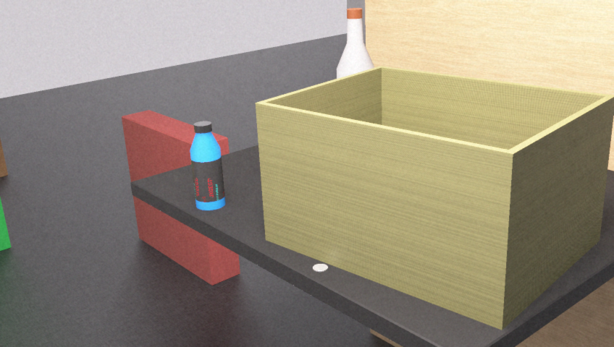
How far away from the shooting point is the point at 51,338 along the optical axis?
6.617ft

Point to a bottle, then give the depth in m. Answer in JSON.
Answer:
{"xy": [207, 168], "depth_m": 1.159}

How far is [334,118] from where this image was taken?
0.892 m

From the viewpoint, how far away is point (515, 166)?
739 millimetres

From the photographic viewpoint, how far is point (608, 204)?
113.1 centimetres

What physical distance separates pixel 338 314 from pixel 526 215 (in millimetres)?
1346

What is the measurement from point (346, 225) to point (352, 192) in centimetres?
5.3

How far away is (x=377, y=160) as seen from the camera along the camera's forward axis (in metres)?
0.861

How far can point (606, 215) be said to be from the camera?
1089 millimetres

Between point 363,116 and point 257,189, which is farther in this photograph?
point 257,189

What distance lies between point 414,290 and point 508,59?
0.685 metres

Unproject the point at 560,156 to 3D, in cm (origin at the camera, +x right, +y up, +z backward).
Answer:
(30.9, 2.1, -83.0)

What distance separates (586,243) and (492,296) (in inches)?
9.85

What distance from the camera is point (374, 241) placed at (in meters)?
0.905

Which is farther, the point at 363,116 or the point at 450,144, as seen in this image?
the point at 363,116

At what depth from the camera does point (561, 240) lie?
0.891 metres

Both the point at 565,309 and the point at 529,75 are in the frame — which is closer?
the point at 565,309

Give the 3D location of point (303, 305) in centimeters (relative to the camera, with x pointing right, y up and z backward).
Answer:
(-1.2, -41.1, -212.6)
